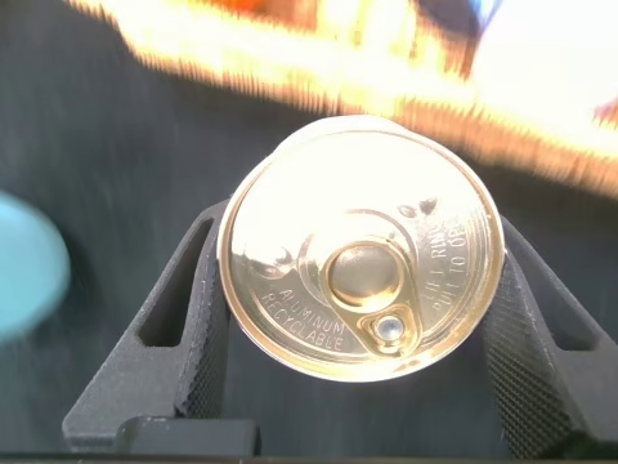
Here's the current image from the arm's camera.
Question: How wide is the tin can, so I know how far to open the claw in centimeters? No need to be exact. Reply in plain English.
Answer: The span of the tin can from edge to edge is 6 centimetres.

Question: Tell me the distance between the camera and the tin can. Give it in centimeters. No need to be exact. Reply in plain English.
Answer: Judging by eye, the tin can is 9 centimetres from the camera.

